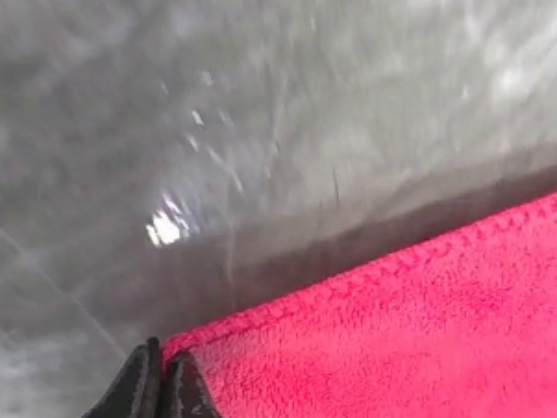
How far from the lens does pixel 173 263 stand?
15.9 centimetres

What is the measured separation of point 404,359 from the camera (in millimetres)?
175

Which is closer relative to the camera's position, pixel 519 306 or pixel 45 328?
pixel 45 328

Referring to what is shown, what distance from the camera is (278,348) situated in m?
0.17

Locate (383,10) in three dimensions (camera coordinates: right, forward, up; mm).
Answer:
(21, 155, 40)

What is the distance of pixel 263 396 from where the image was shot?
166mm

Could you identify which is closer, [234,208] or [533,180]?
[234,208]

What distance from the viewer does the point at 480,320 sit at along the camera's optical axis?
0.18m

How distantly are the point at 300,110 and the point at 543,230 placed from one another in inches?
2.61

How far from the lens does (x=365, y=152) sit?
0.17m

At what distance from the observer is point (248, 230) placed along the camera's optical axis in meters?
0.16

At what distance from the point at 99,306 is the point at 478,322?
0.09 metres

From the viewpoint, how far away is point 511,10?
16.4 cm

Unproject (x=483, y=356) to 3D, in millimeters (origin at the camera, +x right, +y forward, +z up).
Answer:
(50, 181, -36)

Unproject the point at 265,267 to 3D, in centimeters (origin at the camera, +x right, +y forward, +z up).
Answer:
(-0.3, 16.6, -1.4)

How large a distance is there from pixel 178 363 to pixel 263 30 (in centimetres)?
6.8

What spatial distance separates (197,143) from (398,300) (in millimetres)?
60

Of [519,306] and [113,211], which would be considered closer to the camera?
[113,211]

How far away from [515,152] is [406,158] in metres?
0.03

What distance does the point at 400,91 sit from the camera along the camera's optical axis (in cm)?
16.2
